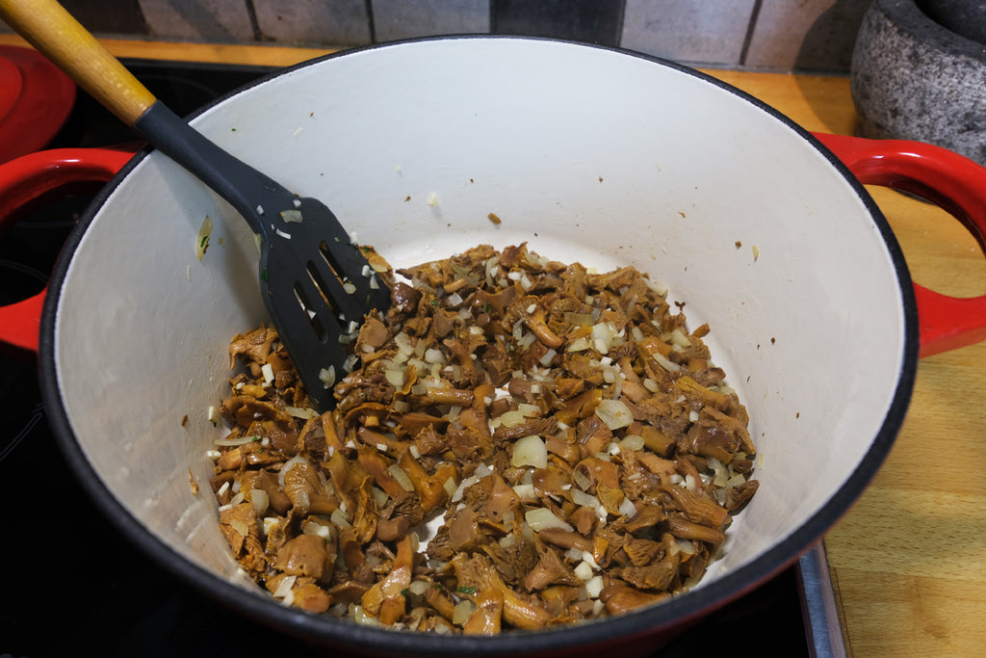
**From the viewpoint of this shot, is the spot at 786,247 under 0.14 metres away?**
no

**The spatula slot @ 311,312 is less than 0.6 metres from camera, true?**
yes

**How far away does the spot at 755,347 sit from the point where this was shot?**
0.276 metres

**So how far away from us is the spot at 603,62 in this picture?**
0.273 metres

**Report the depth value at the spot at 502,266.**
0.320 metres

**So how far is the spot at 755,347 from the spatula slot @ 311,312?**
0.157 metres

